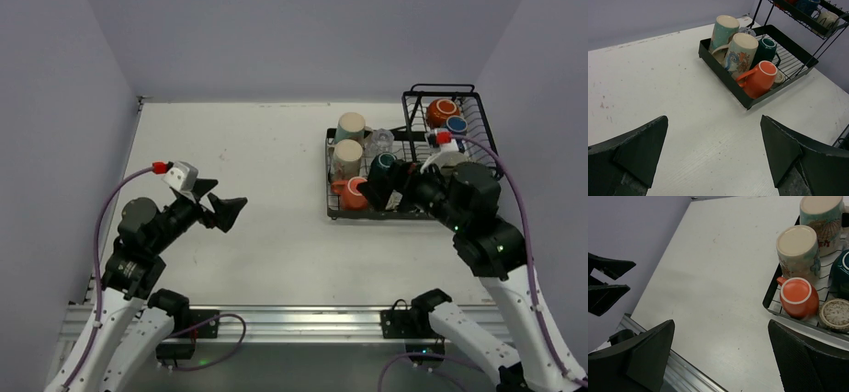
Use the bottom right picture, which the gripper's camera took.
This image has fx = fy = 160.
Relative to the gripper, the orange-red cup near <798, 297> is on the right.
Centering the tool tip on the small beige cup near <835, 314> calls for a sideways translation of 232 millimetres to the right.
